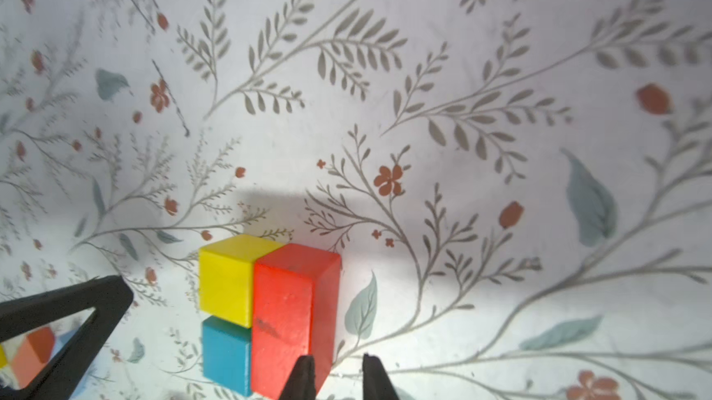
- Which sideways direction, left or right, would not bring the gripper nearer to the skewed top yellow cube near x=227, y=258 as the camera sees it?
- Right
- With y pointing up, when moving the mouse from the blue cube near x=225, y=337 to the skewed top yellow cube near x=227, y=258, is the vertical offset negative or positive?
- Positive
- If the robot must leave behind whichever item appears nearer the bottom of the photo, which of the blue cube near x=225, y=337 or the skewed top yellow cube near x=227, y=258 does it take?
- The skewed top yellow cube
